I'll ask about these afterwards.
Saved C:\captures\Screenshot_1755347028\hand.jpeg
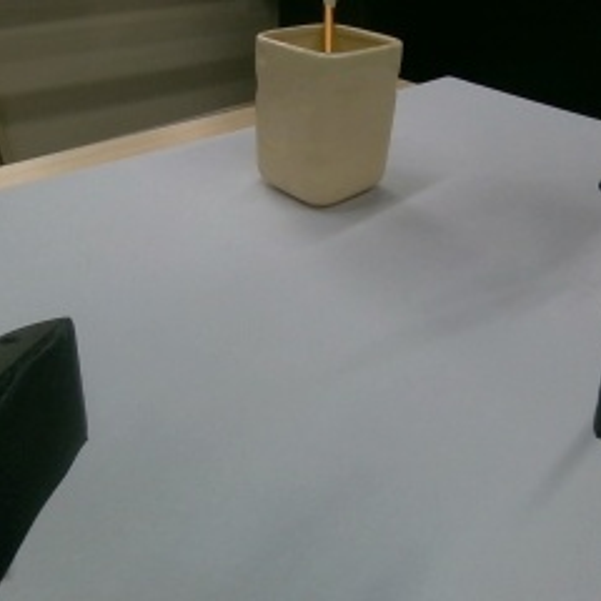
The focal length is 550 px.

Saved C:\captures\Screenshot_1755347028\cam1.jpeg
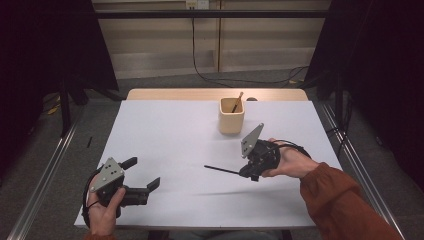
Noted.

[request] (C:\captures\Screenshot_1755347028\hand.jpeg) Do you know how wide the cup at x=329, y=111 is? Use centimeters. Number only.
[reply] 9.8
